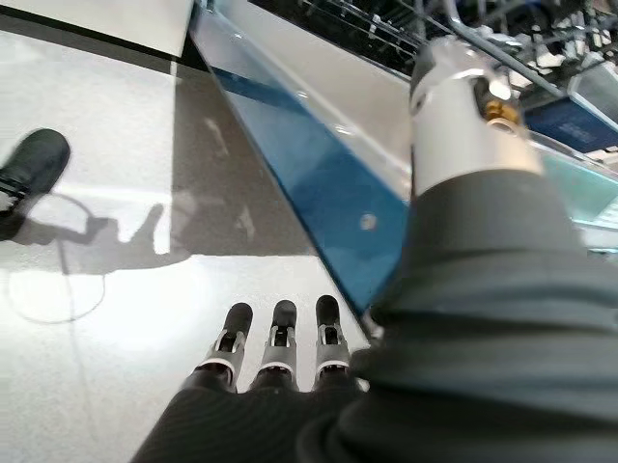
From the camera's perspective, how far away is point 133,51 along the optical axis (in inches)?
18.64

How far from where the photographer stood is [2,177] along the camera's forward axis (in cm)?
39.1

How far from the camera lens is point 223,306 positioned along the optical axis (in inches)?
21.17

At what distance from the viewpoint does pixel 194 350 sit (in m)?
0.508
